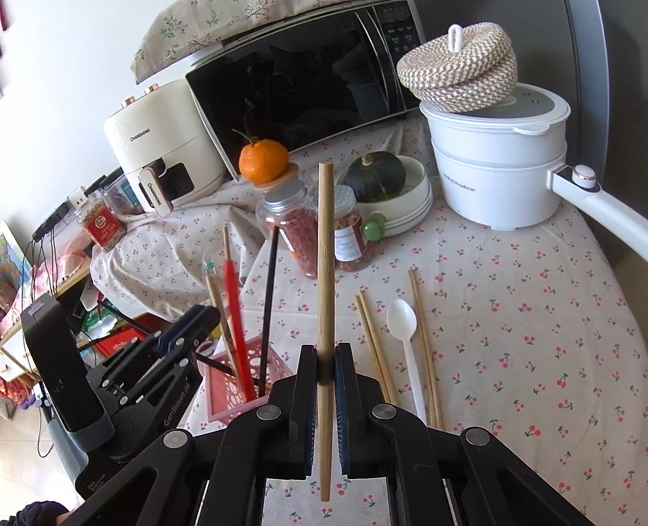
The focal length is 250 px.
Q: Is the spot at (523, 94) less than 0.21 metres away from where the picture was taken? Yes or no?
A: no
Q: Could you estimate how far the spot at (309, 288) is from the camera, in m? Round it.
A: Somewhere near 0.46 metres.
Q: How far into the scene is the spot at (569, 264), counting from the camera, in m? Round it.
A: About 0.32 metres from the camera.
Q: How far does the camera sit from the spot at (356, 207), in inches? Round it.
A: I'd say 16 inches.
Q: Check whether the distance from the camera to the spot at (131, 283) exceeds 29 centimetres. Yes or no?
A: yes
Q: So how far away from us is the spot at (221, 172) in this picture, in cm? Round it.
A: It's 67 centimetres away.
